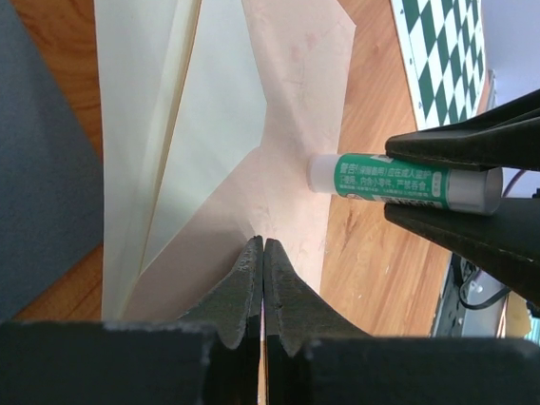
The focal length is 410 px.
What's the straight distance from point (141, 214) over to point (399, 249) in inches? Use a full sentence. Point (399, 249) lies at a distance from point (141, 214) of about 9.0 inches.
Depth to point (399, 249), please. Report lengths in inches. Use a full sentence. Point (399, 249) has a depth from the camera of 11.8 inches.
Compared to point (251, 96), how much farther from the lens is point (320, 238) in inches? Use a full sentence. The distance from the camera to point (320, 238) minus the distance to point (251, 96) comes out to 1.8 inches.
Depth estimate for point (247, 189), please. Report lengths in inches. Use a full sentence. The camera is separated from point (247, 189) by 5.9 inches.
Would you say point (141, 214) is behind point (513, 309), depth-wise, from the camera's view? Nope
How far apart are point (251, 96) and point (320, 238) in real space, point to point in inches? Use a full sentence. The distance separating point (251, 96) and point (320, 238) is roughly 3.1 inches.
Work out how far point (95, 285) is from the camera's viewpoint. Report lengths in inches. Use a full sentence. From the viewpoint of this photo, point (95, 285) is 4.0 inches away.
